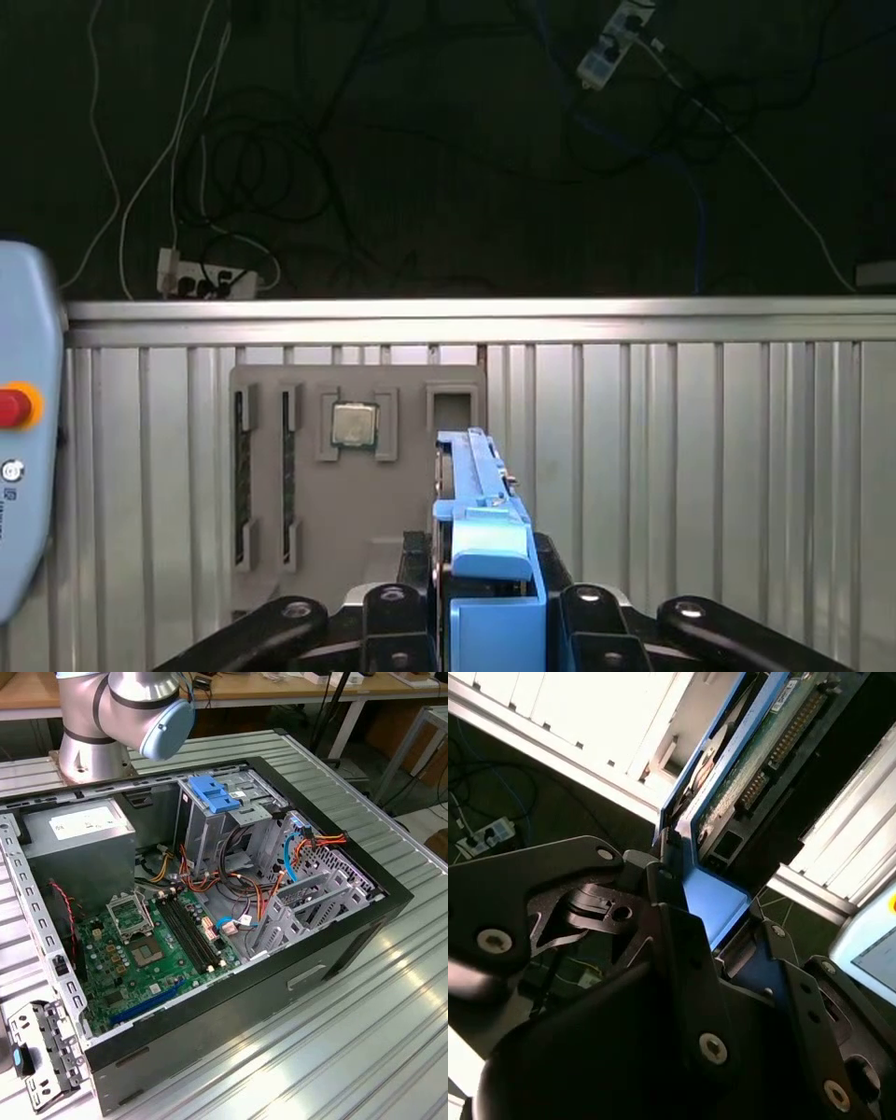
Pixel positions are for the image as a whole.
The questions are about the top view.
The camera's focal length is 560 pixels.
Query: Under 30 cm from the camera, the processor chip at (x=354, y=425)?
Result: nope
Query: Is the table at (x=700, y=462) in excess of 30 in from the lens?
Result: nope
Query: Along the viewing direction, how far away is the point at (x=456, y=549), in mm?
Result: Close to 122 mm.
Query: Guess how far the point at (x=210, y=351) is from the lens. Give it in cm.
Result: That's 45.3 cm.
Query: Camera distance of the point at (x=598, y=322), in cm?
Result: 45.9 cm, roughly.
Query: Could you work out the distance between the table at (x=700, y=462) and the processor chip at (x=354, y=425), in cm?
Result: It's about 29.0 cm.
